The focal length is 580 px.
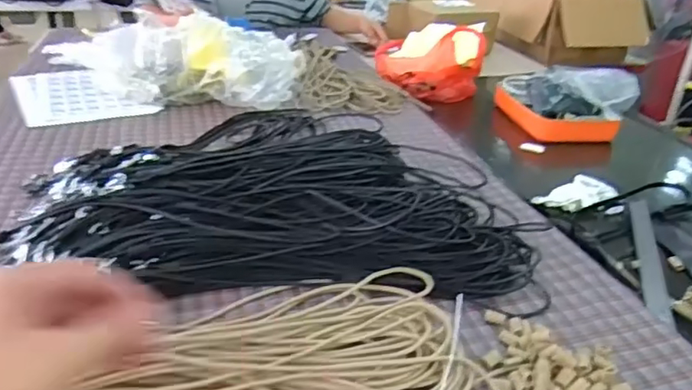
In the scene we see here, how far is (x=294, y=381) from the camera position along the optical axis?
1.610 feet

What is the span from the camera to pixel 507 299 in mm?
638

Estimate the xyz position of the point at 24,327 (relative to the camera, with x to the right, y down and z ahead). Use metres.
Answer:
(-0.153, 0.063, 0.282)

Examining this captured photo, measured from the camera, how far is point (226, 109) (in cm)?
116.5

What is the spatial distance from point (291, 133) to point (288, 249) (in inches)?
16.68

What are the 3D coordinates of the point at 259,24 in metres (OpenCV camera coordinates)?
(-0.270, -0.538, 1.851)

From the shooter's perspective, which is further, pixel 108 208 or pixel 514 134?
pixel 514 134

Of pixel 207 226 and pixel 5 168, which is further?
pixel 5 168

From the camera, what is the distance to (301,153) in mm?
837

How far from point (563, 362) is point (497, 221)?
0.29 m

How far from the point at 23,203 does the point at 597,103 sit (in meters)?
1.04

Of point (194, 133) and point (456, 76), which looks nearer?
point (194, 133)

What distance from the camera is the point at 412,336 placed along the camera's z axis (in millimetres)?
539

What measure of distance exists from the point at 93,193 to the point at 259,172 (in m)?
0.20

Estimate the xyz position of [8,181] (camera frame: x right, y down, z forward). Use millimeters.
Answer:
(-483, -20, 853)

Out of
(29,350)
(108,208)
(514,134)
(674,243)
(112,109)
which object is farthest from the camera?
(514,134)

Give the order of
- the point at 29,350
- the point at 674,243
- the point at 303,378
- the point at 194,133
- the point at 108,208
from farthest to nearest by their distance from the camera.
1. the point at 194,133
2. the point at 674,243
3. the point at 108,208
4. the point at 303,378
5. the point at 29,350

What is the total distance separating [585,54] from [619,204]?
3.592 ft

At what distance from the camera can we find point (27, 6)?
7.590 ft

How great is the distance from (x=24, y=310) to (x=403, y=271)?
424 mm

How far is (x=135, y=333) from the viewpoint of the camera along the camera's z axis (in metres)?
0.34

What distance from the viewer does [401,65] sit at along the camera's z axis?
1380 millimetres

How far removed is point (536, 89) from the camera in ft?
4.05
